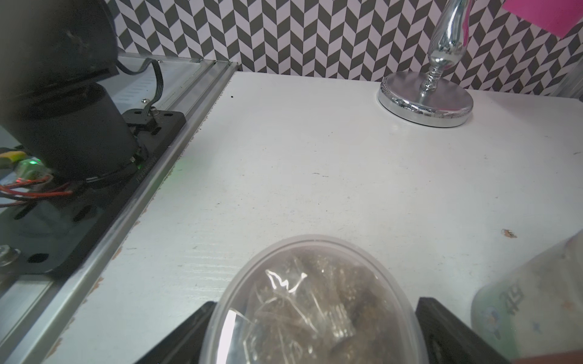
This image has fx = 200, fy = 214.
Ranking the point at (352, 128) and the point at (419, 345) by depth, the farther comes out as the point at (352, 128).
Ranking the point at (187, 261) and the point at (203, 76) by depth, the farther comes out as the point at (203, 76).
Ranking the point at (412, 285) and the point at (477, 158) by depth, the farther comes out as the point at (477, 158).
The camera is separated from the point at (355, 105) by 34.5 cm.
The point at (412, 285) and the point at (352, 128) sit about 20.7 cm from each other.
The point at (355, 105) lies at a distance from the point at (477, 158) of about 18.7 cm.
